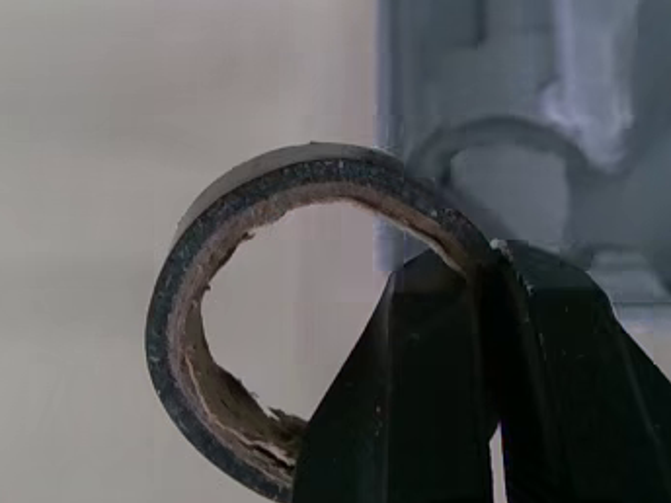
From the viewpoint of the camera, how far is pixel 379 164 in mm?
80

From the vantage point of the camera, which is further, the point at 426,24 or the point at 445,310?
the point at 426,24

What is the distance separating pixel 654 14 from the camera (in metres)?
0.181

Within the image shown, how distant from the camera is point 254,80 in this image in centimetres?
18.5

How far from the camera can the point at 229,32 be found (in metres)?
0.190

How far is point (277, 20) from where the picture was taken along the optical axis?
0.624 feet

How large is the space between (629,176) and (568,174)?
0.047 ft

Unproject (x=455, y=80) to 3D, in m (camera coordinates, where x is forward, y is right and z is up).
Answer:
(0.177, 0.028, 0.040)

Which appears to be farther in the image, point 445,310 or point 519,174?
point 519,174

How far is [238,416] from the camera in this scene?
8.0 centimetres

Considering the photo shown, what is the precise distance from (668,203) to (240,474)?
12.5 centimetres

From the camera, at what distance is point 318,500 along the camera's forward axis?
62 millimetres

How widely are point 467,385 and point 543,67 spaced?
0.127m

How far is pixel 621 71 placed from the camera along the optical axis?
171 mm

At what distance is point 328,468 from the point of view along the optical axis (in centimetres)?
6.4

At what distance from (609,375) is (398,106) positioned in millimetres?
114

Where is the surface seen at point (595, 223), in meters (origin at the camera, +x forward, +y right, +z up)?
(0.165, 0.057, 0.006)

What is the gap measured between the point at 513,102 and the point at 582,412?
122mm

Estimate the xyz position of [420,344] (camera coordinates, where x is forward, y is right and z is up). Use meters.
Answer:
(0.072, 0.008, -0.009)
